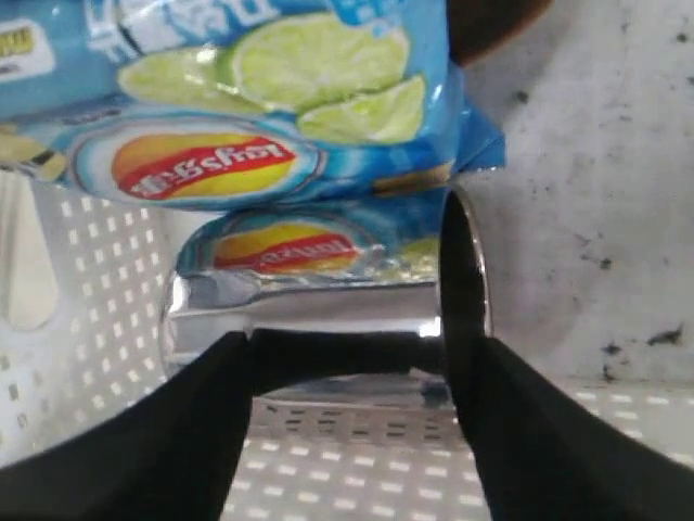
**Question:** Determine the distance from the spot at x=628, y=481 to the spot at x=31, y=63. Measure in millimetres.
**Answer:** The distance separating the spot at x=628, y=481 and the spot at x=31, y=63 is roughly 93 millimetres.

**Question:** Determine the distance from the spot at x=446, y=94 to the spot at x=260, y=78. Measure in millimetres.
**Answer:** The distance separating the spot at x=446, y=94 and the spot at x=260, y=78 is roughly 42 millimetres.

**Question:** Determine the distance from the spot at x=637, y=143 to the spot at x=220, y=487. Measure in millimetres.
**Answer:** The distance separating the spot at x=637, y=143 and the spot at x=220, y=487 is roughly 132 millimetres.

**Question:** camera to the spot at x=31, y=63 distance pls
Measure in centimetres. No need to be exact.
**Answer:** Along the camera's viewing axis, the spot at x=31, y=63 is 7 centimetres out.

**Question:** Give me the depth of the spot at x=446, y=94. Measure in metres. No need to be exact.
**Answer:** The camera is separated from the spot at x=446, y=94 by 0.11 metres.

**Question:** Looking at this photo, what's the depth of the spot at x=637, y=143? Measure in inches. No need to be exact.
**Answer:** The range from the camera to the spot at x=637, y=143 is 6 inches.

